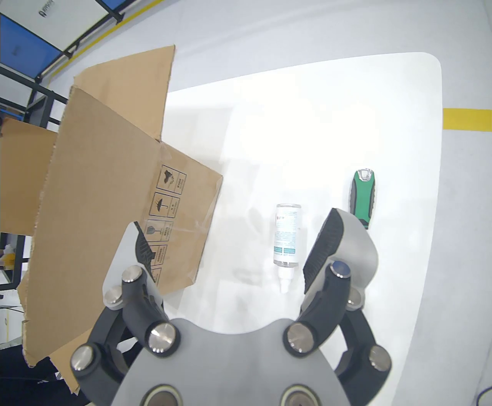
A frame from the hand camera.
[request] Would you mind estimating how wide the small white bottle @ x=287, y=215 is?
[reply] 0.040 m
